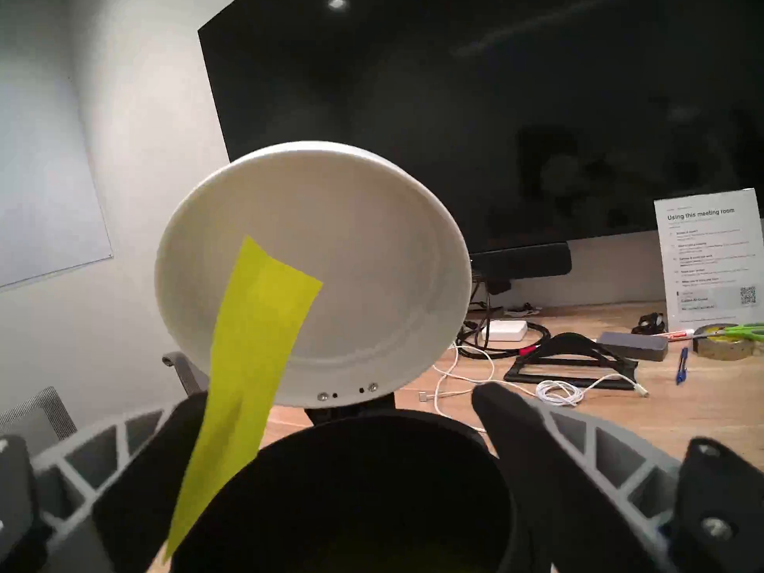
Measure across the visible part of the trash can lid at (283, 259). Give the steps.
True size ≈ 17.3 cm
Edge pixels: (175, 211), (454, 335)
Size in the image = √((454 - 175)² + (335 - 211)²) = 305 px
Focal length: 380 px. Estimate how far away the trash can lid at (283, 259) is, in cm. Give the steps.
Depth = focal length · true size / size in the image = 380 · 17.3 / 305 = 21.6 cm
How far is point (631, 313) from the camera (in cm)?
85.3
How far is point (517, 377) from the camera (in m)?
0.69
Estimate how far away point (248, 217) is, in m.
0.20
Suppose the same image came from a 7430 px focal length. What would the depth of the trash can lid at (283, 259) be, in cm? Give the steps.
Depth = focal length · true size / size in the image = 7430 · 17.3 / 305 = 421.4 cm
